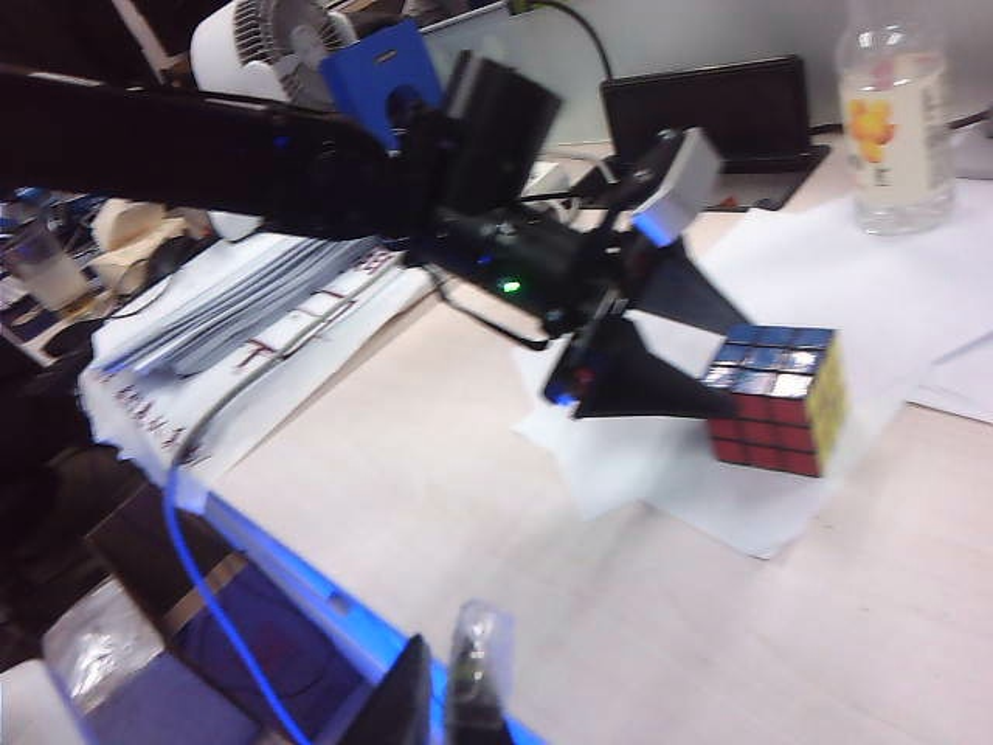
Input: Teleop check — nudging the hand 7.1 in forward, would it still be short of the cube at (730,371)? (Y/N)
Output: Y.
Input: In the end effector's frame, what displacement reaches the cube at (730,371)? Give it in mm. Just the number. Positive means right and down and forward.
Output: [125, 118, 266]
